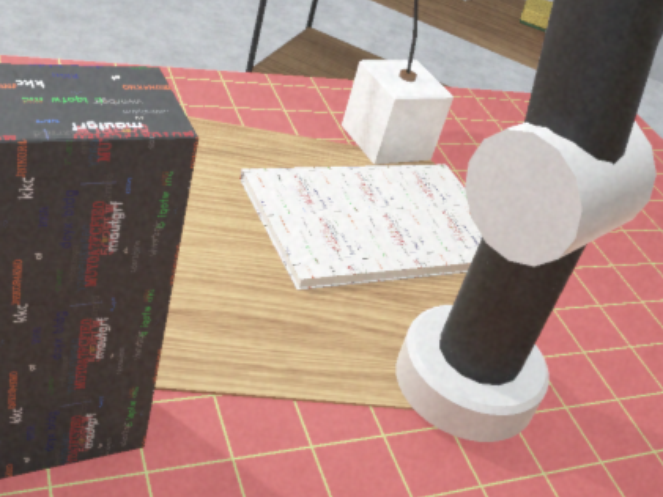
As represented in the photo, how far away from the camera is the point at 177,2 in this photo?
96.09 inches

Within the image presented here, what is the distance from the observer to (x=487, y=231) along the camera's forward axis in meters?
0.494

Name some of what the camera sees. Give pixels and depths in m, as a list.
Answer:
- book [364, 222]: 0.712 m

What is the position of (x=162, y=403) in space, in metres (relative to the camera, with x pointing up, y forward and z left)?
(-0.094, 0.540, 0.101)

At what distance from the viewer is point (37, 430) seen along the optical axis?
0.461 meters

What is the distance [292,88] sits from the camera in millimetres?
889

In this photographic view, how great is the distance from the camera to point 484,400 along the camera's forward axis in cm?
54.8

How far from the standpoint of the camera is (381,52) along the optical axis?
2.523 metres

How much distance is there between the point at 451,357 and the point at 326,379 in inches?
3.33

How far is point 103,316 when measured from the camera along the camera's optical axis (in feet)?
1.403

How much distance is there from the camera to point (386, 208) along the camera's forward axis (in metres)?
0.736

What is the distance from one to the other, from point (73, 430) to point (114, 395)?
2.9cm

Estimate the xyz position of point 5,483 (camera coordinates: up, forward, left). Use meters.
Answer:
(-0.123, 0.477, 0.169)
